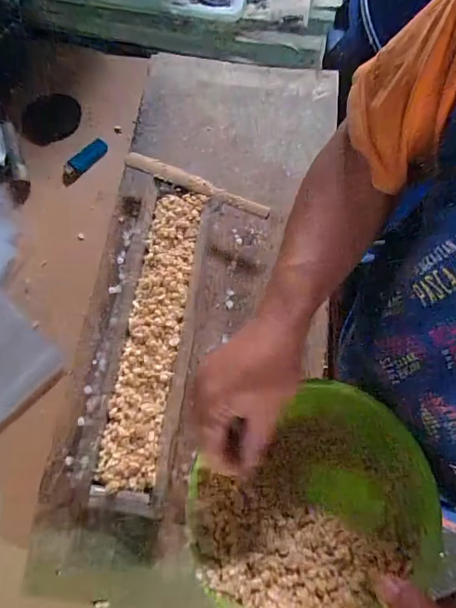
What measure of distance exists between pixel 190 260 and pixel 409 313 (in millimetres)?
304

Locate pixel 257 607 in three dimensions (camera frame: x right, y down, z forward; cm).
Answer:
(2.4, 24.7, 33.8)

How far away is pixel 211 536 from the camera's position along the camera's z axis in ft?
1.188

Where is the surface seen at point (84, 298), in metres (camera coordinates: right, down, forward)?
(-0.205, -0.009, 0.594)

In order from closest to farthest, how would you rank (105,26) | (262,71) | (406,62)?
(406,62) → (262,71) → (105,26)

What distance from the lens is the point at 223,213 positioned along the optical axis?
60.7cm

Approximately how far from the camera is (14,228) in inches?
24.50

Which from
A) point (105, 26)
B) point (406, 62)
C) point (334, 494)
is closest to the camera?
point (406, 62)

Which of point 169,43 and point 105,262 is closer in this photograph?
point 105,262

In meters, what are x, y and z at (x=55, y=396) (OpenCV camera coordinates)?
(-0.221, 0.118, 0.532)

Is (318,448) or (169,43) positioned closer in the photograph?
(318,448)

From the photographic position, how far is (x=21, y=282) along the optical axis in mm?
594

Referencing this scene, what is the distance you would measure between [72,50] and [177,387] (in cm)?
64.9

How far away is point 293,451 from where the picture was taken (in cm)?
44.7

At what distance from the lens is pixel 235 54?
0.755 meters

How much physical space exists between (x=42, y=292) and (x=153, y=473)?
30.9 centimetres

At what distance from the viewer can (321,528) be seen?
0.394 meters

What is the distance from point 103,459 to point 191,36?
0.769m

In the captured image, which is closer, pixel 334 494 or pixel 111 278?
pixel 334 494

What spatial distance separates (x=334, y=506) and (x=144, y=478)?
7.83 inches

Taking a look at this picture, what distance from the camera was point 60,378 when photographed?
1.771ft

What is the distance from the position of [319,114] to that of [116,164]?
336mm

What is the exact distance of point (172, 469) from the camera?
48.6 cm
